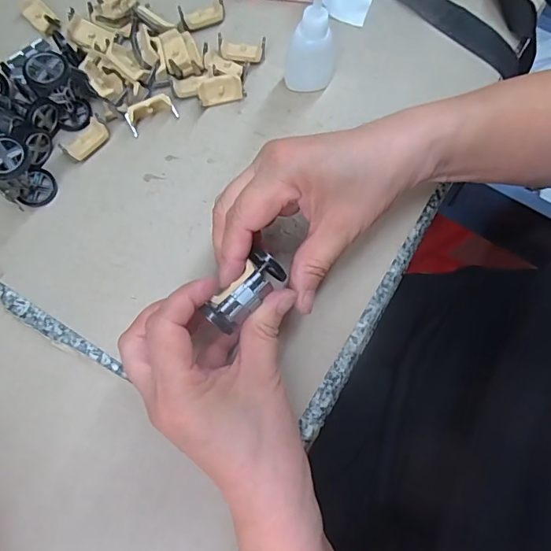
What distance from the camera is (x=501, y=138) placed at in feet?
0.839

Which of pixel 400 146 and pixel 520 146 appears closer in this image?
pixel 400 146

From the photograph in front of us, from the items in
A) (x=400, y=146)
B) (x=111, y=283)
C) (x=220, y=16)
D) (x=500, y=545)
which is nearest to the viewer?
(x=500, y=545)

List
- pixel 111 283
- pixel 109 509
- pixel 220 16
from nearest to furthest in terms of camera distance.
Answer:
pixel 109 509 → pixel 111 283 → pixel 220 16

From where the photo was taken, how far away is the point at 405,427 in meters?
0.340

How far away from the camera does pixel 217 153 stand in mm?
320

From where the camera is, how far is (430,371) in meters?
0.344

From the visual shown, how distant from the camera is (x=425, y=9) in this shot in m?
0.355

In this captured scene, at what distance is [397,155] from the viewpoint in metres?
0.228

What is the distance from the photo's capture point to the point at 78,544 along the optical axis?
0.250 metres

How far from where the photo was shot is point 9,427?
0.264m

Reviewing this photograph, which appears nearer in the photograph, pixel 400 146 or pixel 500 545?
pixel 500 545

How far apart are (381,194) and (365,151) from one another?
0.024 metres

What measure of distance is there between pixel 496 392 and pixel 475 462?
0.135 ft

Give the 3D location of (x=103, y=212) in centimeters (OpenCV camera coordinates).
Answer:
(-11.9, -4.3, 30.3)

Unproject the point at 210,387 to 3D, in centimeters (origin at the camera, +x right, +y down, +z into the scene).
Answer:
(-3.1, 5.4, 21.0)

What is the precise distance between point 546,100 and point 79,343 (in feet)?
1.064

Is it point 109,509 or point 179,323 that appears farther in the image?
point 109,509

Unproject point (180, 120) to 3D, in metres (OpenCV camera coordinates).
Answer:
(-0.070, -0.115, 0.325)

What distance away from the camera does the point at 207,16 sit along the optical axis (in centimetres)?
34.2

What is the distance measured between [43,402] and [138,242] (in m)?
0.116

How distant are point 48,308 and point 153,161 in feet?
0.404

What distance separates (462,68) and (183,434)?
1.103ft
